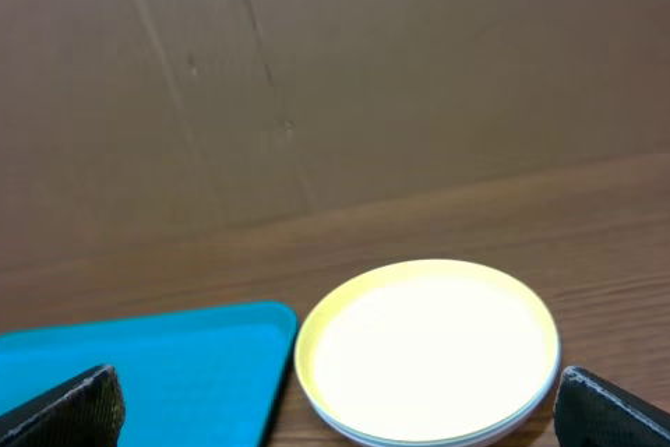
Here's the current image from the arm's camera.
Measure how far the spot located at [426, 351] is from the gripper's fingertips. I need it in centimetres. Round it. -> 26
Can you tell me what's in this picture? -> A round white dish with a yellowish rim sits beside a blue tray-like object on a brown wooden surface, with two dark gripper fingertips at the lower edges.
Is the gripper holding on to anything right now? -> Nothing, it looks empty
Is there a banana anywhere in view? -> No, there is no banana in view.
